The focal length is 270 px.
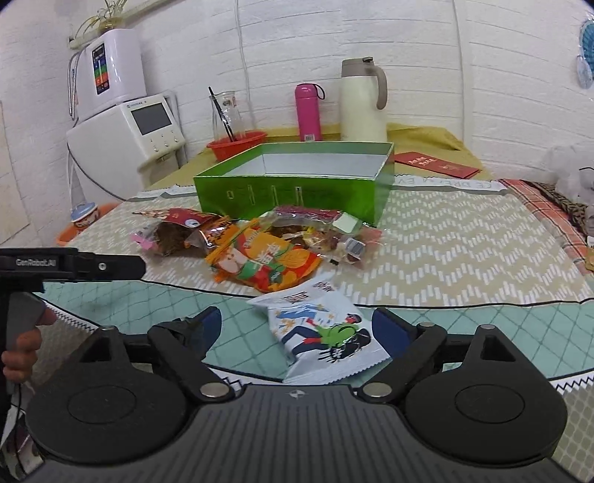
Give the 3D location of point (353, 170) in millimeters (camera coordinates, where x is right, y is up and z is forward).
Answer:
(105, 134, 509)

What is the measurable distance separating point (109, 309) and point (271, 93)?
0.773 meters

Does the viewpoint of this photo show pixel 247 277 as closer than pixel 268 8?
Yes

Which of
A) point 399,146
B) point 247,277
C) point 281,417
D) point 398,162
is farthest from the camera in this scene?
point 399,146

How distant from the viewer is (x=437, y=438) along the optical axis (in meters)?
0.035

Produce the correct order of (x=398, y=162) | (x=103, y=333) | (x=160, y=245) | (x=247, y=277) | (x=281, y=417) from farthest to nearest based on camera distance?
(x=398, y=162) > (x=160, y=245) > (x=247, y=277) > (x=103, y=333) > (x=281, y=417)

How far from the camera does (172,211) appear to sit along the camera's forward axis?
336 mm

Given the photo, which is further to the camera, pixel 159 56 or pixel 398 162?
pixel 159 56

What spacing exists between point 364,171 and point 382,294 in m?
0.322

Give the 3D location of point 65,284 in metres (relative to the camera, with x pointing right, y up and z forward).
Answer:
(-0.357, -0.066, 0.311)

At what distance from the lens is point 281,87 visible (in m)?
0.773

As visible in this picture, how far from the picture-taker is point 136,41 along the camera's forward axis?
658 millimetres

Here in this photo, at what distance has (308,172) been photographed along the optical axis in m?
0.551

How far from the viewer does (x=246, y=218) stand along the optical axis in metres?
0.405

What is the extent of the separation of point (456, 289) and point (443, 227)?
123 millimetres

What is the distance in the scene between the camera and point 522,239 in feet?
0.877

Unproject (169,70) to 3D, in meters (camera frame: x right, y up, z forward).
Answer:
(-0.474, 0.629, 0.800)

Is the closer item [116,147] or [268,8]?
[268,8]

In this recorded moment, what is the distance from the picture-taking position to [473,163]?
0.555 m

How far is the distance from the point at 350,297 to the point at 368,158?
326 mm

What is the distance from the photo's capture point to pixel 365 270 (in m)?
0.271

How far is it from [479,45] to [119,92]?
113.2 centimetres

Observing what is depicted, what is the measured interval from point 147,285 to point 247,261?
13.2cm
